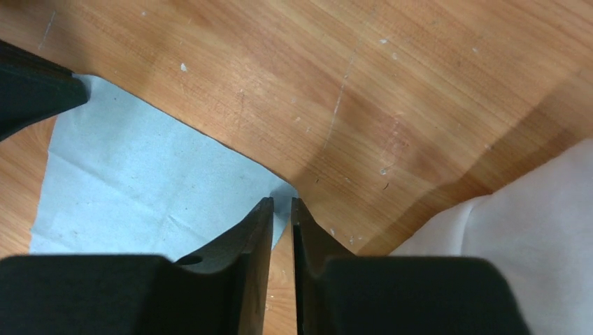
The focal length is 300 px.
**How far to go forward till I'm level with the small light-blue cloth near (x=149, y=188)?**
Approx. 0.6 in

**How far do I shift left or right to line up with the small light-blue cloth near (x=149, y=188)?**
2.9 in to the left

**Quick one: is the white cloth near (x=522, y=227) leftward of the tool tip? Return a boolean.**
False

